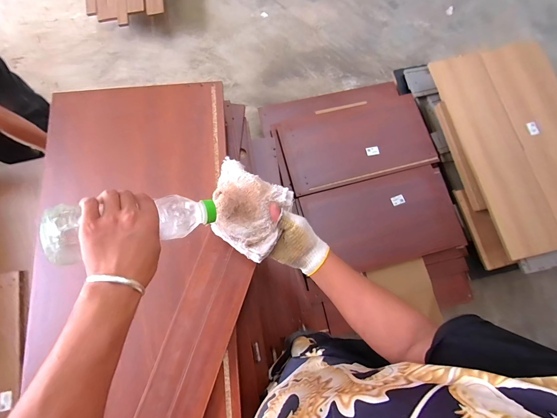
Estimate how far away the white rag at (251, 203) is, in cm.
47.1
